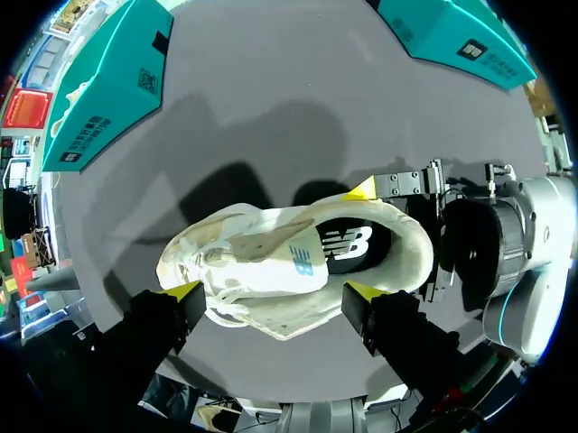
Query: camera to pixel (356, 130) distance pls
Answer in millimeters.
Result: ~195 mm
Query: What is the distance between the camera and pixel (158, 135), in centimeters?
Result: ~23.1 cm
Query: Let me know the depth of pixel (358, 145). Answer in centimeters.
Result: ~19.7 cm
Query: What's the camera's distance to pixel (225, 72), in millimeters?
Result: ~206 mm
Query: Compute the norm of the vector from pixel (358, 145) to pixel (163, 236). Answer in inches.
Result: ~11.6 in
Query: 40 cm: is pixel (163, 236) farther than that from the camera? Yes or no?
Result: no
